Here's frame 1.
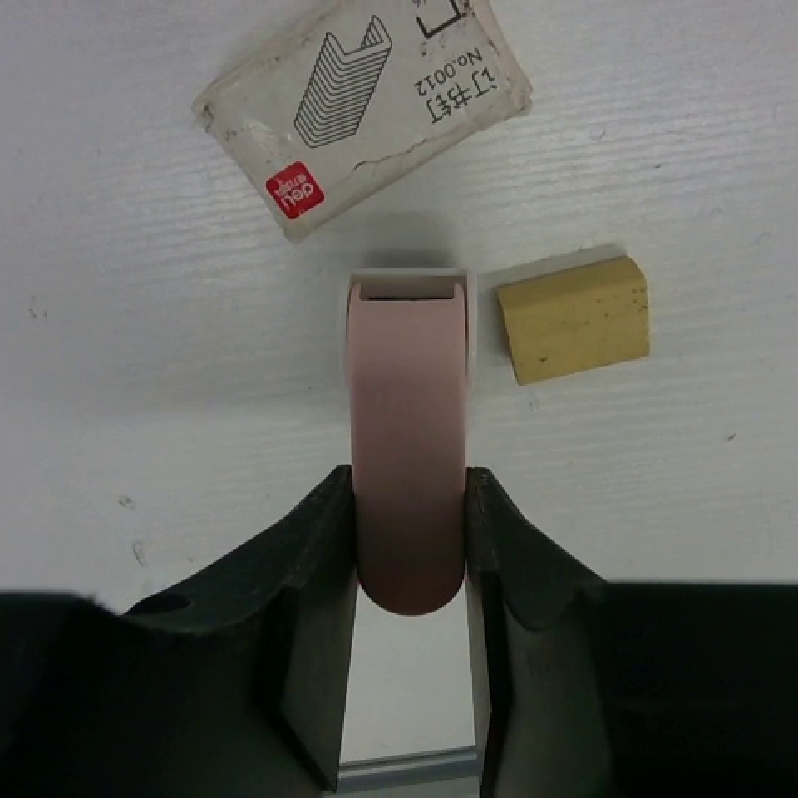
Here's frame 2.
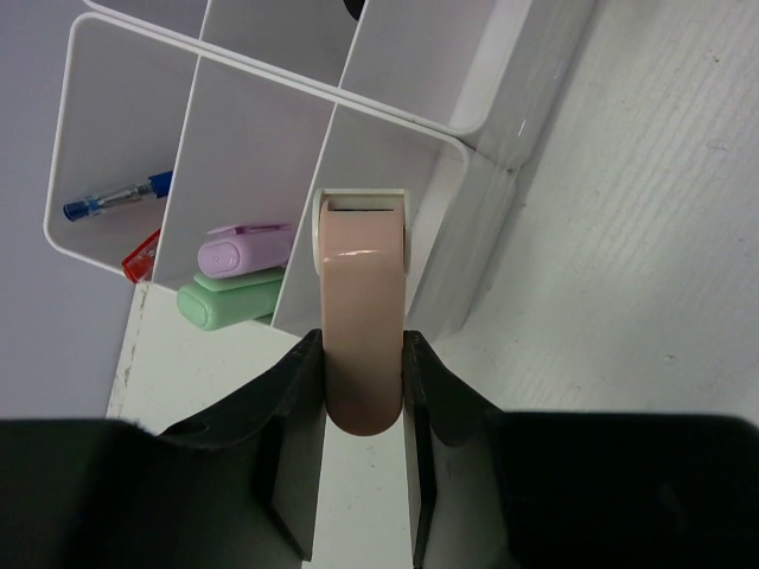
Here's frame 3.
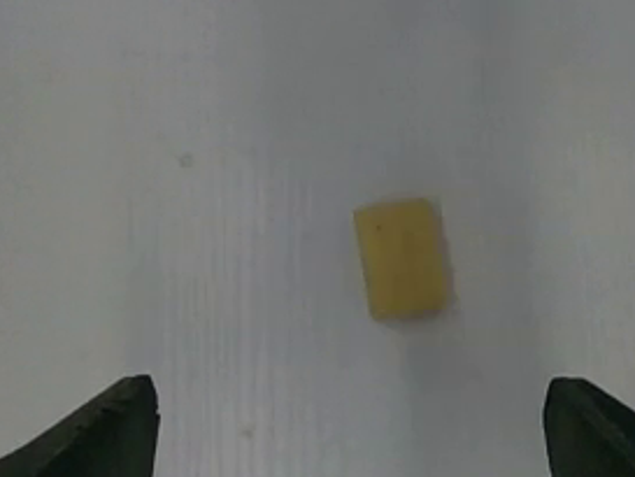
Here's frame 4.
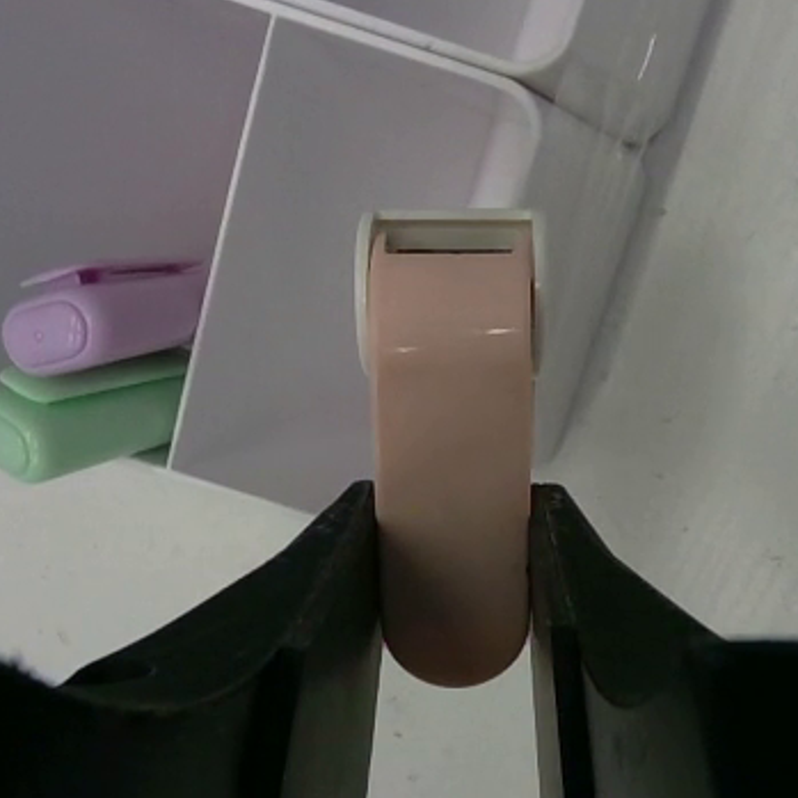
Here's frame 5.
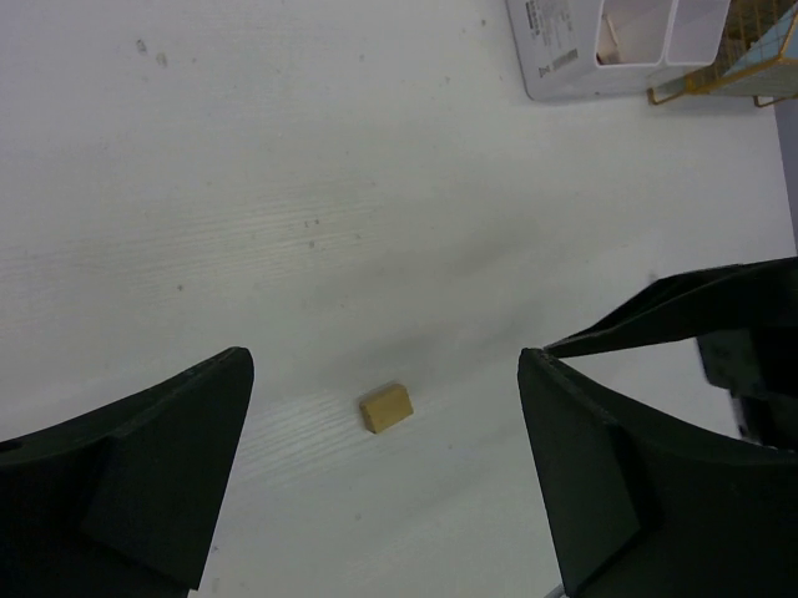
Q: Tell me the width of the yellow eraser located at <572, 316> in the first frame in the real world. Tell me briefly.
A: roughly 1.2 inches
